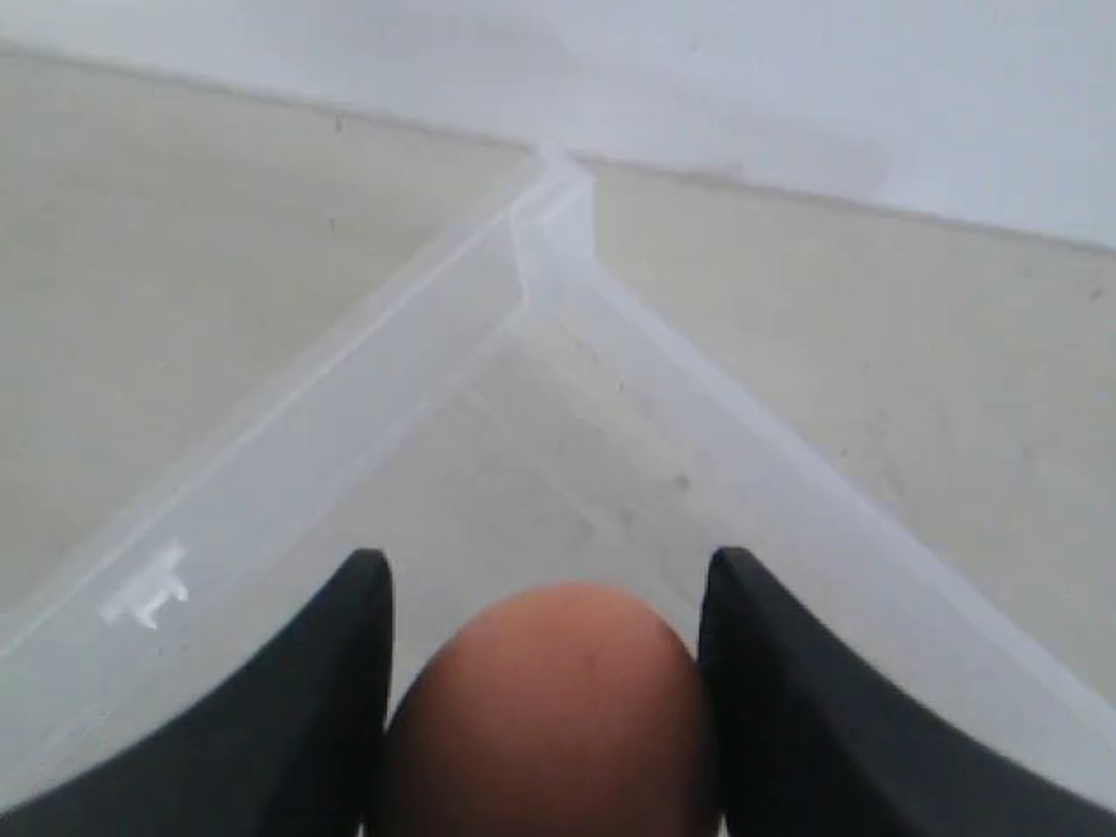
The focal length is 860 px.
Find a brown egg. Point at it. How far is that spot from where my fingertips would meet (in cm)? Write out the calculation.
Where the fingertips would meet: pixel (551, 613), depth ≈ 12.0 cm
Brown egg: pixel (555, 719), depth ≈ 9.3 cm
Forward = object depth - fingertip depth = 9.3 - 12.0 = -2.7 cm
Right of the fingertips ≈ 0.1 cm
Down from the fingertips ≈ 0.4 cm
Straight-line distance = sqrt(forward^2 + right^2 + down^2) = sqrt((-2.7)^2 + 0.1^2 + 0.4^2) = 2.7 cm
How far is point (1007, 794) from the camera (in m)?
0.066
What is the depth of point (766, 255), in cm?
31.9
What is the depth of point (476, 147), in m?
0.340
